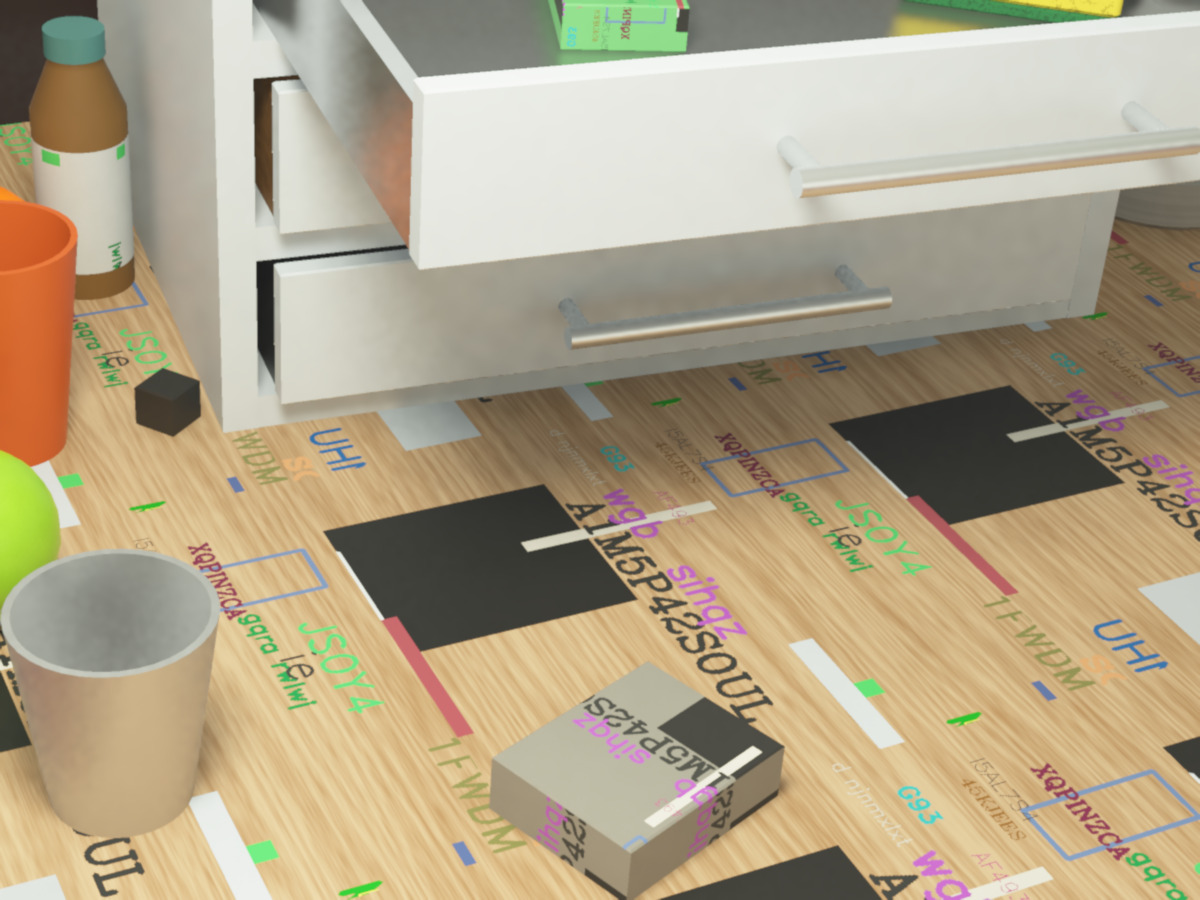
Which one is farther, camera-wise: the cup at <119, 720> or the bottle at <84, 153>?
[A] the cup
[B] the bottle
[B] the bottle
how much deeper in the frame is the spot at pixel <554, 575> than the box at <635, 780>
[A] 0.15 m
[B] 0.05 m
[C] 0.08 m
[A] 0.15 m
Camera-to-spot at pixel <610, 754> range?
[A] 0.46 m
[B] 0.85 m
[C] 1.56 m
[B] 0.85 m
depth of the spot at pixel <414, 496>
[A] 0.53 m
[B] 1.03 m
[B] 1.03 m
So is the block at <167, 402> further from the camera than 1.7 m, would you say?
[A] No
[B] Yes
[A] No
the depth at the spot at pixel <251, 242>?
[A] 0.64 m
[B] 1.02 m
[B] 1.02 m
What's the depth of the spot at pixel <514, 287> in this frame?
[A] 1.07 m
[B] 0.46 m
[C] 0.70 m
[A] 1.07 m
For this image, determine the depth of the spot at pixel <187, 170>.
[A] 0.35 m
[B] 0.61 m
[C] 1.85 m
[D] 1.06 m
[D] 1.06 m
